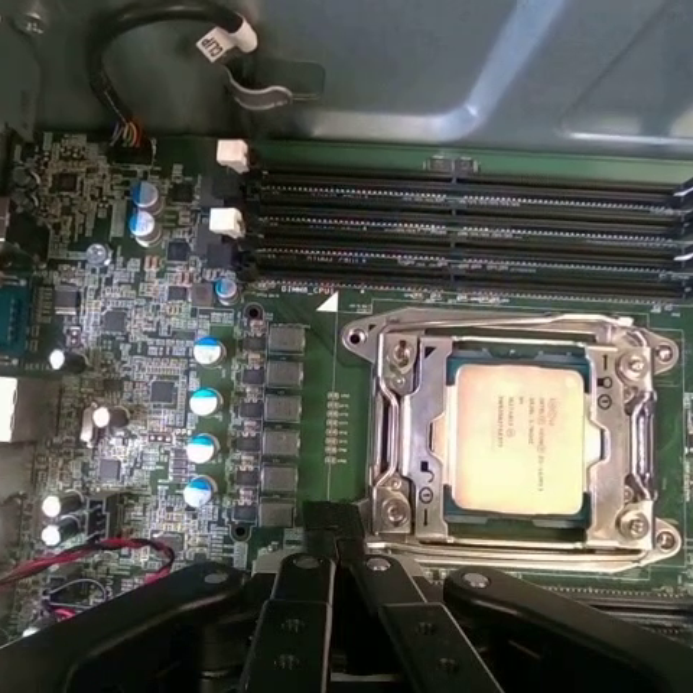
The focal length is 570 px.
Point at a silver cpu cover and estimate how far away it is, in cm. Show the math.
Location: (511, 451)
Edge pixels: (370, 440), (651, 440)
Apparent size = 651 - 370 = 281 px
Actual size ~ 8.2 cm
Depth = focal length * actual size / apparent size = 570 * 8.2 / 281 = 16.6 cm
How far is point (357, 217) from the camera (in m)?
0.174
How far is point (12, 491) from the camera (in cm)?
16.0
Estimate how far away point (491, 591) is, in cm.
10.0
